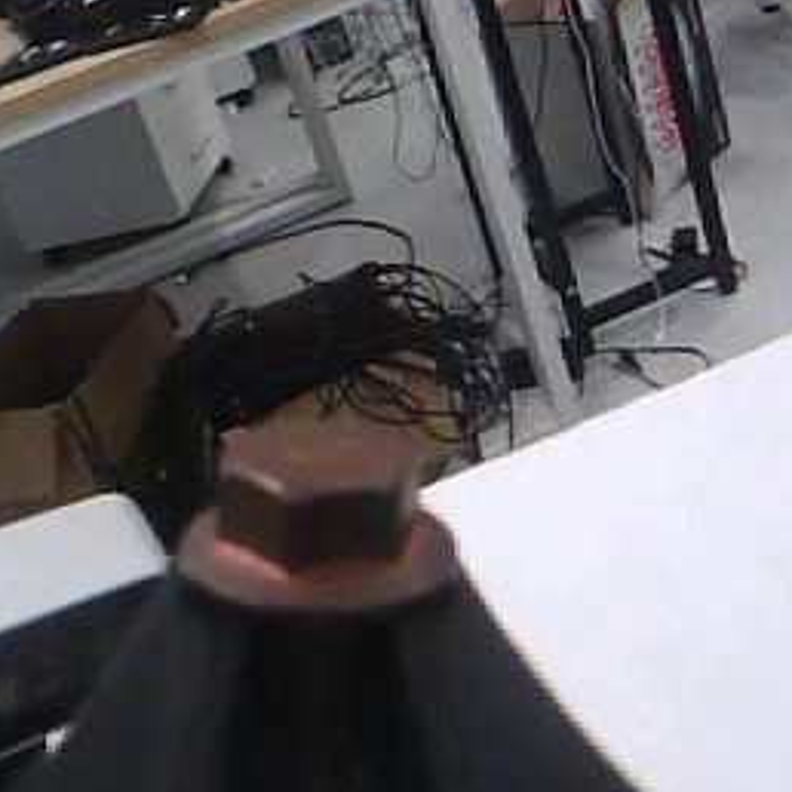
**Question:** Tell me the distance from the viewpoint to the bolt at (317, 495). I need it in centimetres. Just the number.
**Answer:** 10.0

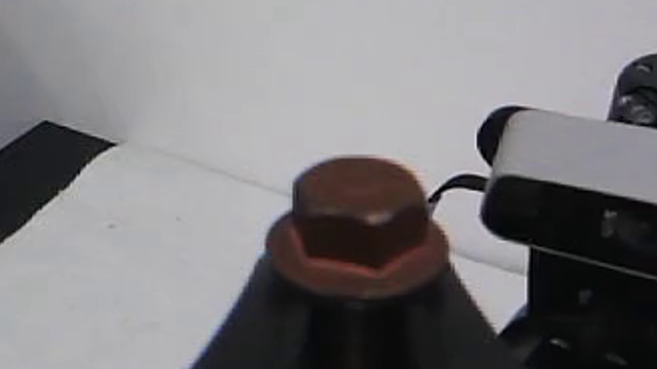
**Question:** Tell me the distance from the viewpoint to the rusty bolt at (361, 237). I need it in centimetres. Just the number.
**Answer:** 9.7

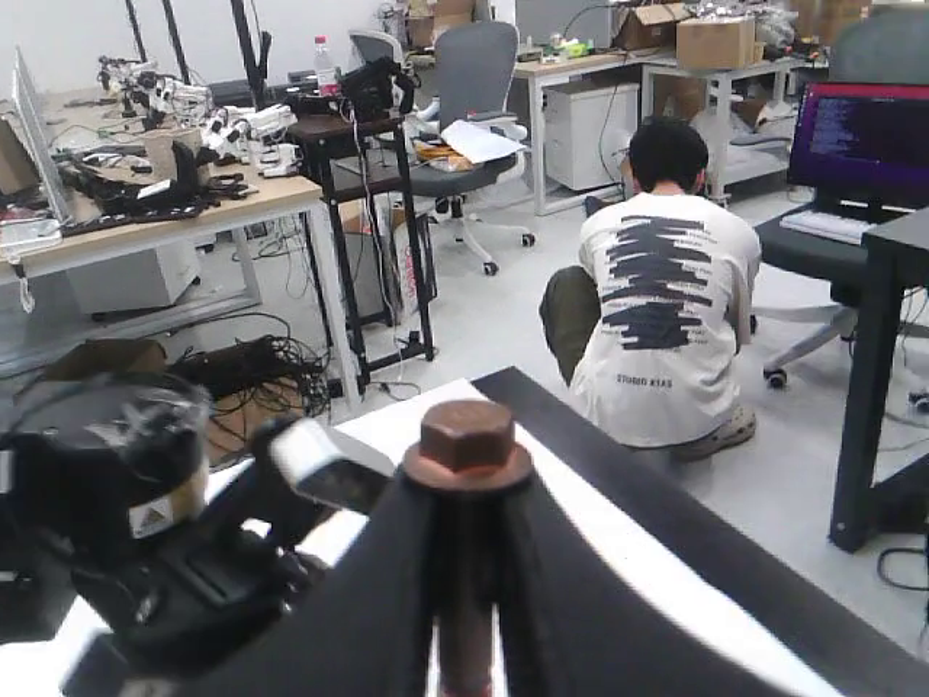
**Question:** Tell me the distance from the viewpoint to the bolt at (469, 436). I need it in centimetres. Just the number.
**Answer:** 10.1

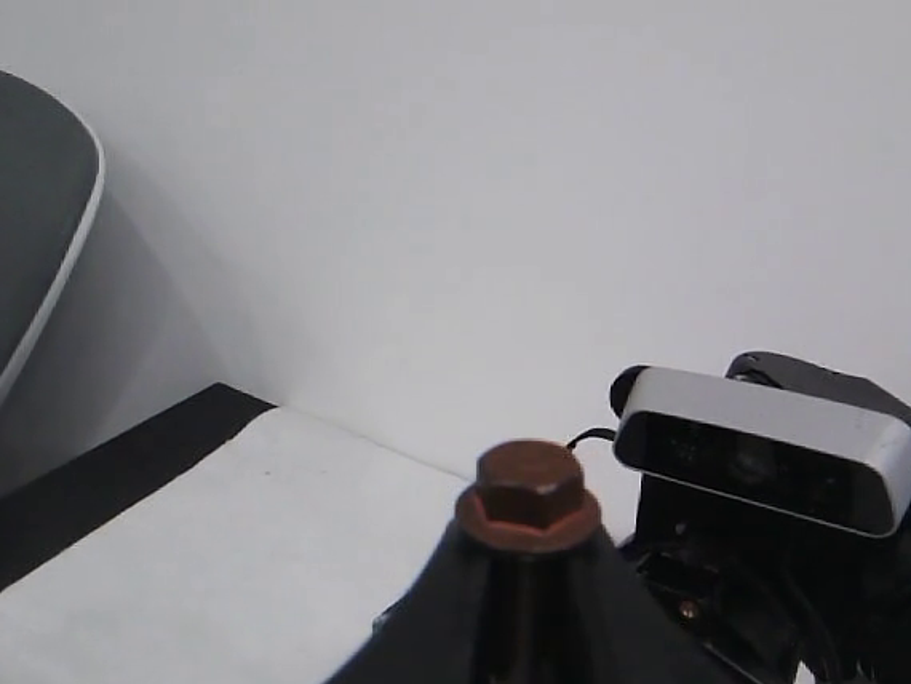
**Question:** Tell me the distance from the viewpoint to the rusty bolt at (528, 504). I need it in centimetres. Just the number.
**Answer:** 9.6

